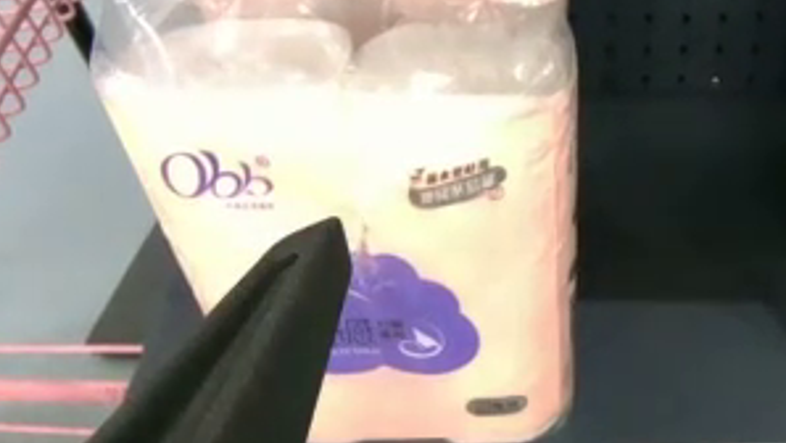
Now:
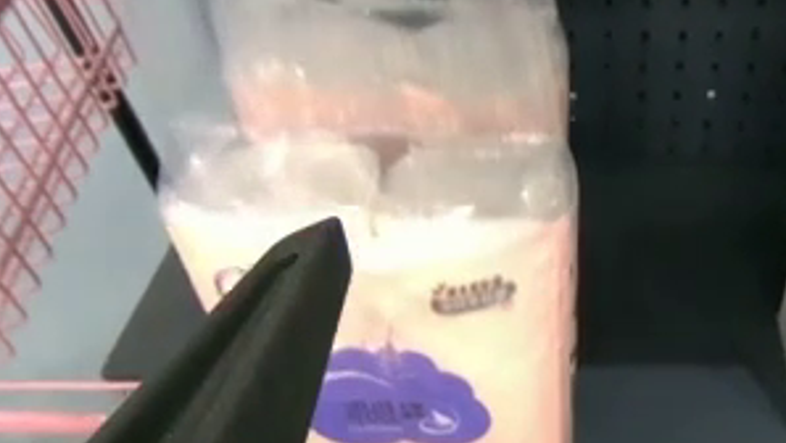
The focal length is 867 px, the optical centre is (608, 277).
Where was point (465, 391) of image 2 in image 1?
[450, 304]
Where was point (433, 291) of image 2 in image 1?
[411, 178]
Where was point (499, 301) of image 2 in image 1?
[487, 191]
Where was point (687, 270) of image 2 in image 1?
[697, 202]
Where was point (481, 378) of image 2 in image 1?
[467, 288]
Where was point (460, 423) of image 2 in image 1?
[445, 344]
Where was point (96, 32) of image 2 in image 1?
out of view
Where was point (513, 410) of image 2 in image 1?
[504, 327]
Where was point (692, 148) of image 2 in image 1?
[702, 78]
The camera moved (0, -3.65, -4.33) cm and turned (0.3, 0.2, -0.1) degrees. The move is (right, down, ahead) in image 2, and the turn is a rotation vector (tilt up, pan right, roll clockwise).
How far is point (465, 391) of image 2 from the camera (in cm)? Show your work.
In image 1: (450, 304)
Lens distortion: small
Corrected for the turn = (450, 304) rotated by (-0.3, -0.2, 0.1) degrees = (447, 308)
Shift in y = 308 - 391 = -83 px
Pixels from centre = 308 - 277 = 31 px
Depth = (focal length * move down - pixels from centre * move ahead) / shift = (867 * (-3.65) - 31 * (-4.33)) / (-83) = (-3164.55 - (-134.23)) / (-83) = -3030.32 / (-83) = 36.5 cm
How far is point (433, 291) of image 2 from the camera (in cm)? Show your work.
In image 1: (411, 178)
Lens distortion: small
Corrected for the turn = (411, 178) rotated by (-0.3, -0.2, 0.1) degrees = (408, 182)
Shift in y = 182 - 291 = -109 px
Pixels from centre = 182 - 277 = -95 px
Depth = (focal length * move down - pixels from centre * move ahead) / shift = (867 * (-3.65) - (-95) * (-4.33)) / (-109) = (-3164.55 - 411.35) / (-109) = -3575.9 / (-109) = 32.8 cm
